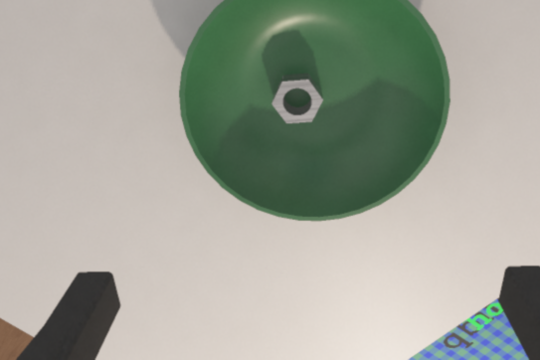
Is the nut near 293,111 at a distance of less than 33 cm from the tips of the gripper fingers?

Yes.

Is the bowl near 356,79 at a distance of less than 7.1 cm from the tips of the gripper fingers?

No.

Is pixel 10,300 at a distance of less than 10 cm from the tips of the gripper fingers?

No.

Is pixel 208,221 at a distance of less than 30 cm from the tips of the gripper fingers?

Yes.

